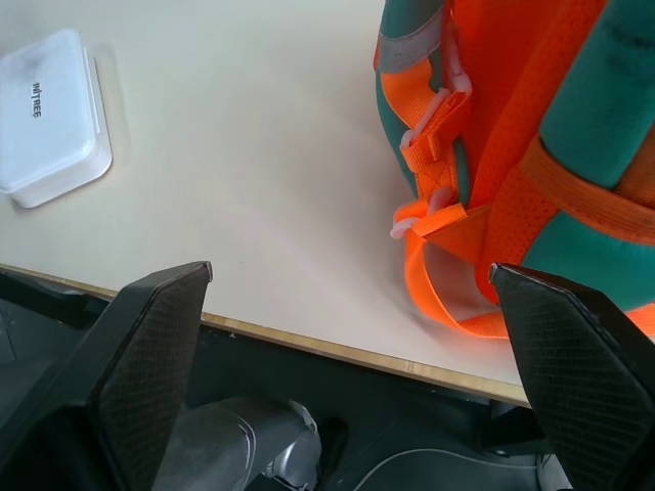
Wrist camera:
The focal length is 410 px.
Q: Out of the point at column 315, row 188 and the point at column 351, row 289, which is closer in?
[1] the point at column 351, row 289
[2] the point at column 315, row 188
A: 1
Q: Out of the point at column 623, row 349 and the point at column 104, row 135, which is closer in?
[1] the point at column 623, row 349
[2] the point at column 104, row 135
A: 1
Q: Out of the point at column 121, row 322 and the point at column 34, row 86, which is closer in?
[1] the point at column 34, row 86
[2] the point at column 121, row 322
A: 2
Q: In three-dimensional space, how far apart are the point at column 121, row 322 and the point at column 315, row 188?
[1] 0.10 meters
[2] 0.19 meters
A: 2
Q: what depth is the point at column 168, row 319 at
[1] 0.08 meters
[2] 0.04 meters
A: 1
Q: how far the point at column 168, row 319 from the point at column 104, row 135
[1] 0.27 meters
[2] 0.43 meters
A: 1
